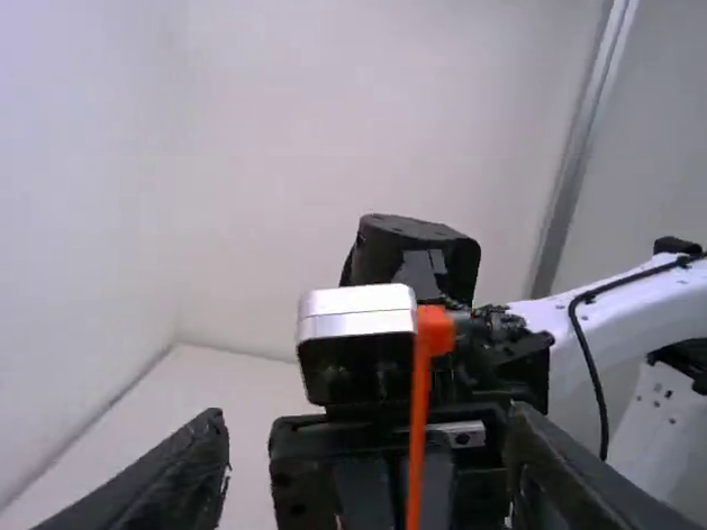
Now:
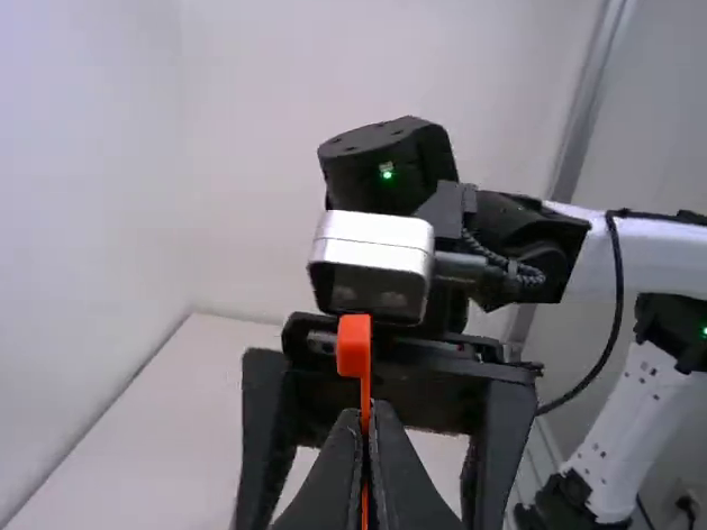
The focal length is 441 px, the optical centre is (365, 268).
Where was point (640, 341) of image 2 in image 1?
[651, 362]
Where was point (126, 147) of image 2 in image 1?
[127, 165]
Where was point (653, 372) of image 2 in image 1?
[668, 394]
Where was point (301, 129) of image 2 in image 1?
[303, 160]
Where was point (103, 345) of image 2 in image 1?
[83, 366]
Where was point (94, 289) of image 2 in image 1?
[80, 305]
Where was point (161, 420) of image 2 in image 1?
[136, 450]
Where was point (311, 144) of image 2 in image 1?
[312, 174]
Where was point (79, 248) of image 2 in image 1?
[68, 261]
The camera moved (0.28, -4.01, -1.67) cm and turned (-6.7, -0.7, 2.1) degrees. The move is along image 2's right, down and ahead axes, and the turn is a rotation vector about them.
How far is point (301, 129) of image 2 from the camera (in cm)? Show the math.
In image 1: (303, 160)
Lens distortion: small
Corrected for the turn = (303, 160) rotated by (6.7, 0.7, -2.1) degrees = (301, 106)
Disparity in y = 106 - 129 = -23 px
Pixels from centre = 106 - 268 = -162 px
Depth = (focal length * move down - pixels from centre * move ahead) / disparity = (441 * (-4.01) - (-162) * (-1.67)) / (-23) = (-1768.41 - 270.54) / (-23) = -2038.95 / (-23) = 88.7 cm
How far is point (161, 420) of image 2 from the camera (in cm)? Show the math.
In image 1: (136, 450)
Lens distortion: small
Corrected for the turn = (136, 450) rotated by (6.7, 0.7, -2.1) degrees = (157, 399)
Disparity in y = 399 - 420 = -21 px
Pixels from centre = 399 - 268 = 131 px
Depth = (focal length * move down - pixels from centre * move ahead) / disparity = (441 * (-4.01) - 131 * (-1.67)) / (-21) = (-1768.41 - (-218.77)) / (-21) = -1549.64 / (-21) = 73.8 cm
